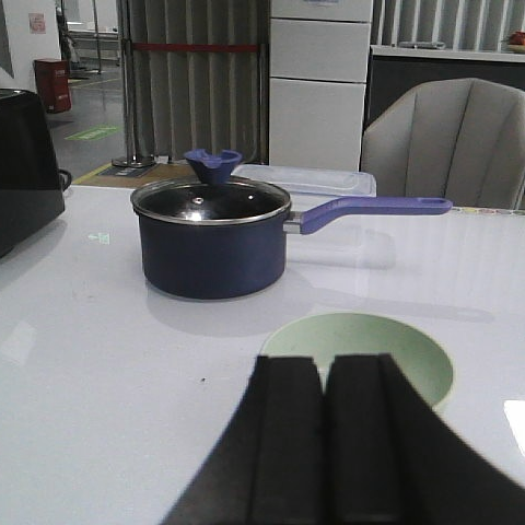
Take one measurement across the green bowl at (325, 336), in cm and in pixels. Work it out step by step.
Real size ≈ 13.3 cm
Edge pixels: (273, 334), (453, 371)
Size in the image = √((453 − 273)² + (371 − 334)²) = 184 px
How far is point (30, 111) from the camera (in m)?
0.668
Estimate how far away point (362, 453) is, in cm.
8.5
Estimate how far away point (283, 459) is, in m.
0.081
